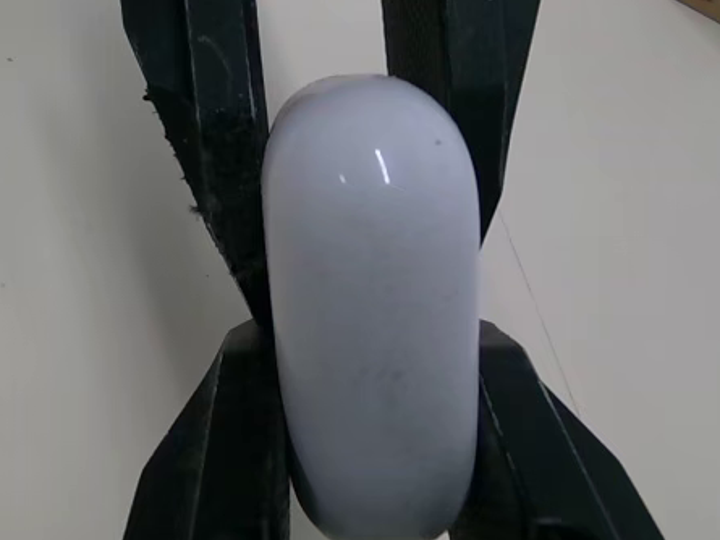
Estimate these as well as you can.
1. For this image, determine the depth of pixel (466, 324).
[A] 6 centimetres
[B] 1 centimetre
[C] 2 centimetres
[D] 3 centimetres
[A]
2. In three-dimensional space, how far apart are pixel (63, 319) and pixel (466, 324)?
[A] 8 centimetres
[B] 14 centimetres
[C] 38 centimetres
[D] 23 centimetres
[B]
3. In terms of depth, which comes first from the camera: pixel (518, 306) or pixel (340, 89)?
[A] pixel (518, 306)
[B] pixel (340, 89)
[B]
